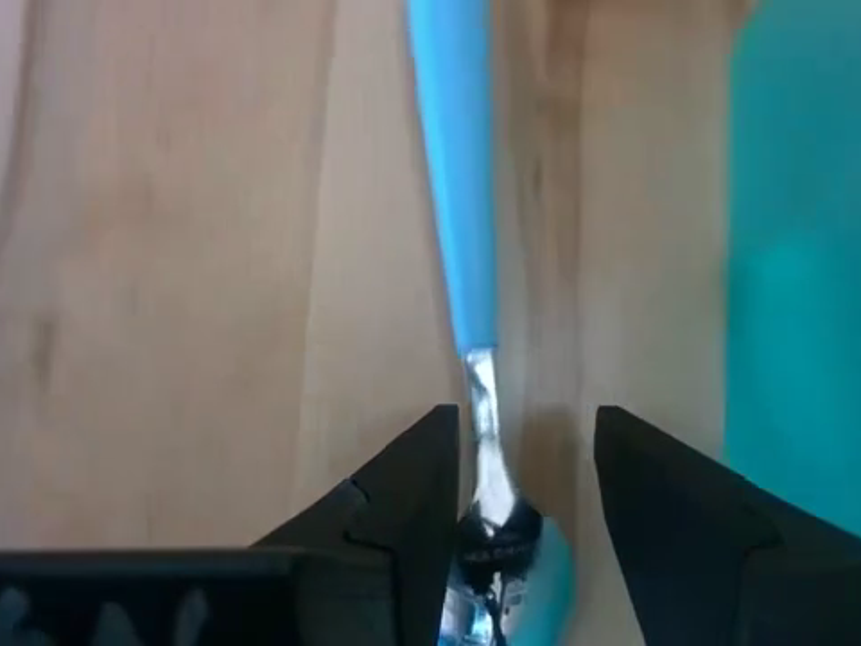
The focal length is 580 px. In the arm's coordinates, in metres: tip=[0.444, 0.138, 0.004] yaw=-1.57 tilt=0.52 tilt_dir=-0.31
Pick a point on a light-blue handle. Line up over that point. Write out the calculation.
Light-blue handle: pixel (456, 180)
Where the gripper would land: (518, 429)
Offset right in the picture ≈ -0.014 m
Offset up in the picture ≈ 0.049 m
Picture right, in the arm's axes = (cos(yaw), sin(yaw)) = (cos(-1.57), sin(-1.57)) = (0.001, -1.000)
Picture up, in the arm's axes = (-sin(yaw), cos(yaw)) = (1.000, 0.001)
Move = offset right × picture right + offset up × picture up = -0.014 × (0.001, -1.000) + 0.049 × (1.000, 0.001) = (0.049, 0.014) m
New position = tip + move = (0.444, 0.138) + (0.049, 0.014) = (0.493, 0.152) m
Length of the move = √(0.049² + 0.014²) = 0.051 m
Lined up before the move (within 0.02 m)? 0.051 ≥ 0.02, so no
